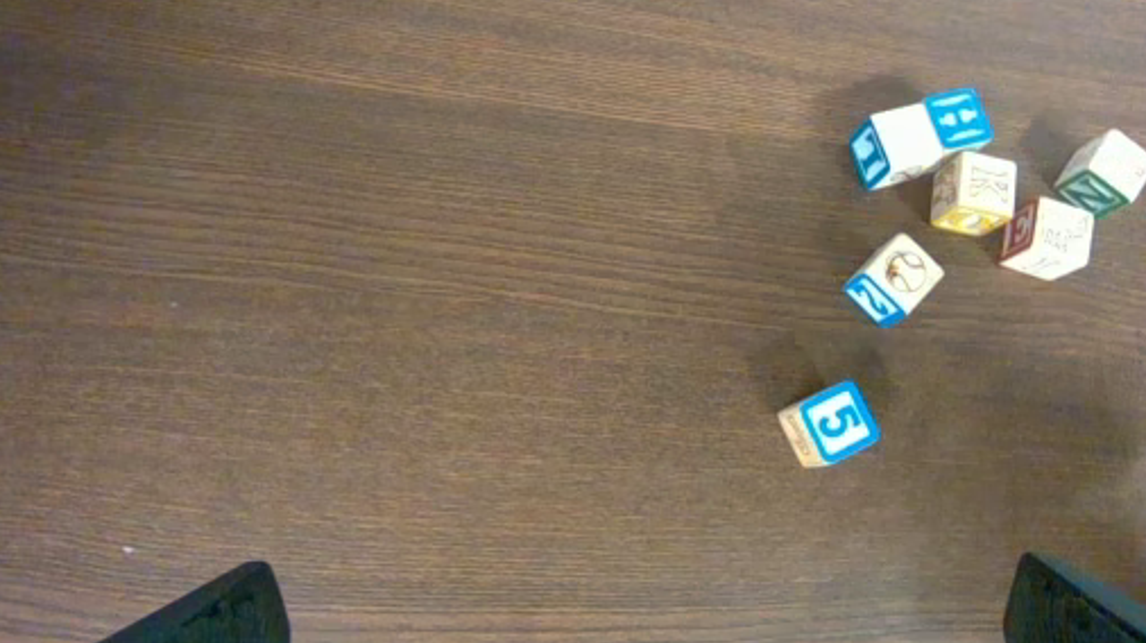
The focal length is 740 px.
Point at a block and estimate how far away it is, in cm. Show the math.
Location: (900, 272)
Endpoints: (864, 311), (923, 252)
Span in pixels = √((923 − 864)² + (311 − 252)²) = 83 px
Real span ≈ 4.0 cm
Depth = focal length × real span ÷ span in pixels = 740 × 4.0 ÷ 83 = 35.7 cm
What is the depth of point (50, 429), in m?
0.316
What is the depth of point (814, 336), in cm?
37.3
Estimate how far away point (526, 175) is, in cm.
37.1
